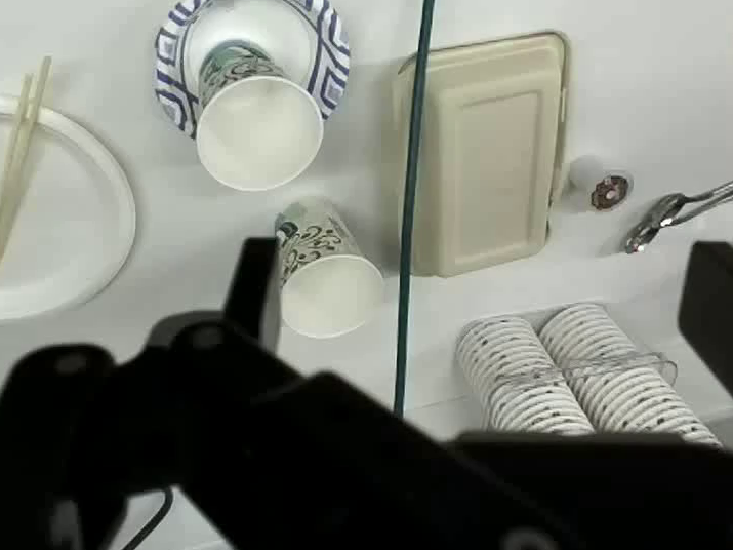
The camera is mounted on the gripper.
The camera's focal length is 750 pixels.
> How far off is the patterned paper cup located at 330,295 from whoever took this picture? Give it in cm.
62.2 cm
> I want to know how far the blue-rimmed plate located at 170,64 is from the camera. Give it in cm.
56.4 cm
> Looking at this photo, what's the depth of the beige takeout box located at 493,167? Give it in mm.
635 mm
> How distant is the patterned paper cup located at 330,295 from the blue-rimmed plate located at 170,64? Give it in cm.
22.5 cm
